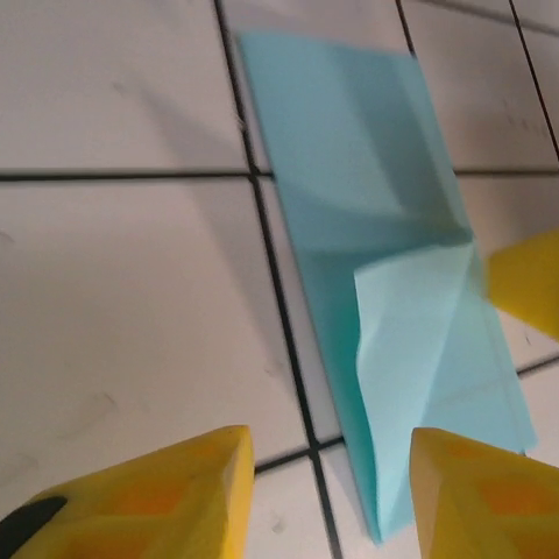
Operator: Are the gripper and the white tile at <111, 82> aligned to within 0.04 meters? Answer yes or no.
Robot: No
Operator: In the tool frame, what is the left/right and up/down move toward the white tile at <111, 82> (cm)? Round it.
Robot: Left by 7 centimeters / up by 6 centimeters
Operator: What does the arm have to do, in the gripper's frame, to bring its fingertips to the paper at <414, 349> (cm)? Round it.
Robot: Right by 4 centimeters / down by 4 centimeters / forward by 9 centimeters
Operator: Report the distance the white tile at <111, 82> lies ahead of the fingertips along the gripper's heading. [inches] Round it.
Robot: 4 inches
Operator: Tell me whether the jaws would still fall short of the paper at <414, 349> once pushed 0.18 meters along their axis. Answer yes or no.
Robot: No
